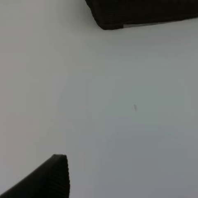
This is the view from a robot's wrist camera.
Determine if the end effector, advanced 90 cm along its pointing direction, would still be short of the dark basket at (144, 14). No
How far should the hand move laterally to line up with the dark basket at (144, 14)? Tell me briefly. Close to 2.0 cm to the right.
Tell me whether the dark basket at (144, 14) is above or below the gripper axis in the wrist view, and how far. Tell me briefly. A correction of 3.7 cm up.
